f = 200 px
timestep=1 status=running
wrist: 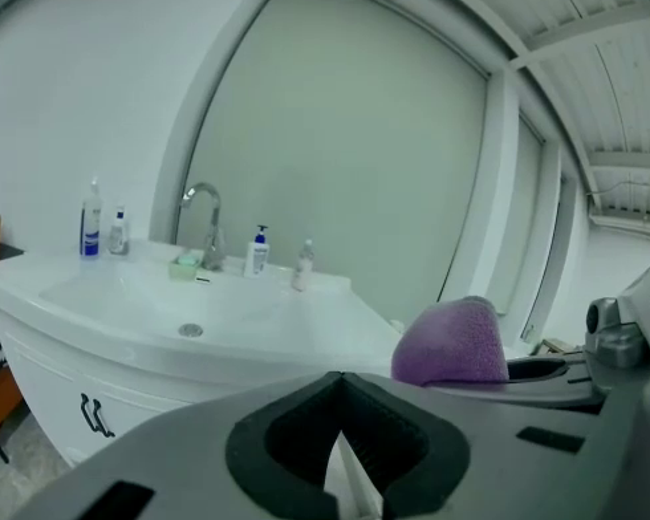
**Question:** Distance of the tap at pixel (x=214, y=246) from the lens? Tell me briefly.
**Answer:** The depth of the tap at pixel (x=214, y=246) is 570 mm.

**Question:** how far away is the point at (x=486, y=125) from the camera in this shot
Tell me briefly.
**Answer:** The scene depth at the point at (x=486, y=125) is 1015 mm.

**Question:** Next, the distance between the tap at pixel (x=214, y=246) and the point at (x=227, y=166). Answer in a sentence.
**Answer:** The distance separating the tap at pixel (x=214, y=246) and the point at (x=227, y=166) is roughly 405 mm.

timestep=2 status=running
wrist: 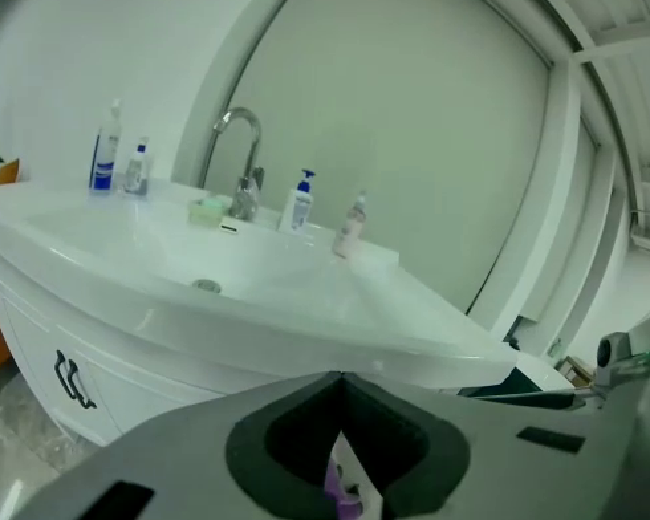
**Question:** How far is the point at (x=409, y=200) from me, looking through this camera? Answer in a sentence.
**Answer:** Measured from the camera, the point at (x=409, y=200) is 802 mm away.

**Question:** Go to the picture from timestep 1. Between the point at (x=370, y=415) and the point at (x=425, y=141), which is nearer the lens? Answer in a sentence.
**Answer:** When the point at (x=425, y=141) and the point at (x=370, y=415) are compared by distance to the camera, the closer is the point at (x=370, y=415).

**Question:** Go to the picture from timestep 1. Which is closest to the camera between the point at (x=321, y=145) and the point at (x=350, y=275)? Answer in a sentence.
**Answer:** Between the point at (x=321, y=145) and the point at (x=350, y=275), the one that comes first in depth is the point at (x=321, y=145).

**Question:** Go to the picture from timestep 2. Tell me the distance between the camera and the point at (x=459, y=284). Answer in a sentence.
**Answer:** The z-distance from the camera to the point at (x=459, y=284) is 979 mm.

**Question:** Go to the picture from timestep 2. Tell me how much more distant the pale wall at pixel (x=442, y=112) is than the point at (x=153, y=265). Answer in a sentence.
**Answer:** The range offset of the pale wall at pixel (x=442, y=112) beyond the point at (x=153, y=265) is 305 mm.

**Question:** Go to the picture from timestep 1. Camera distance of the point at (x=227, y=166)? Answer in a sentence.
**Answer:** Along the camera's viewing axis, the point at (x=227, y=166) is 764 mm out.

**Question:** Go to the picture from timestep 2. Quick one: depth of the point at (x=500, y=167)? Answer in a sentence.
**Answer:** In camera coordinates, the point at (x=500, y=167) has a depth of 792 mm.

